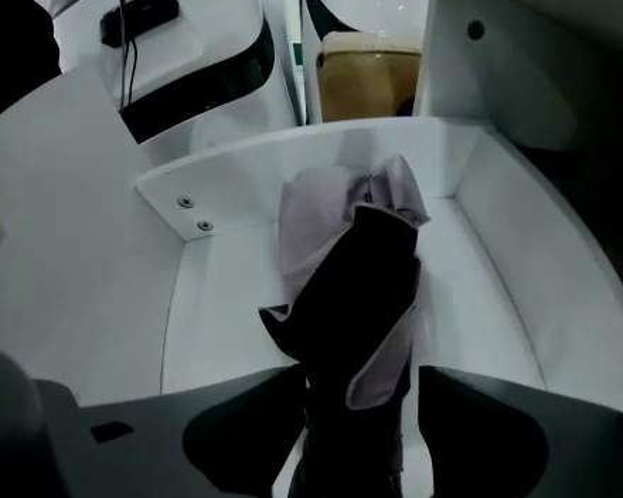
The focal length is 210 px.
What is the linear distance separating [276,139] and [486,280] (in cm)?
20.7

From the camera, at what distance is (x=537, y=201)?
8.6 cm

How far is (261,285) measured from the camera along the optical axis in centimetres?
18.0

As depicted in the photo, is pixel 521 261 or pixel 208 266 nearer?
pixel 521 261

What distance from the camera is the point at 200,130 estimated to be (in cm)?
55.0

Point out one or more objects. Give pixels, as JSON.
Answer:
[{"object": "umbrella", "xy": [360, 279]}]

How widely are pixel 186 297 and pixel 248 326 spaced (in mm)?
74

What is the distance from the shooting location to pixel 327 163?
0.557 ft

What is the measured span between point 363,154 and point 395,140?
1.17 inches

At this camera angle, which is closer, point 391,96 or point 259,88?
point 391,96

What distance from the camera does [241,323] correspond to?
165mm

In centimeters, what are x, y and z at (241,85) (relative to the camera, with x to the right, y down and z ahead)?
(-19.2, -41.2, 47.6)

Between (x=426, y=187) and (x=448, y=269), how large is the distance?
85 millimetres

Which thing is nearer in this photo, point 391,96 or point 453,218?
point 453,218

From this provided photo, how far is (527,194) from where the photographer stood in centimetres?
9.3

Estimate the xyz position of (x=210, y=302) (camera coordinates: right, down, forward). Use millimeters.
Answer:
(-90, 45, 181)

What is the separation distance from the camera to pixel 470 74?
0.12m

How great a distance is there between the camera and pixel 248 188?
0.18 metres
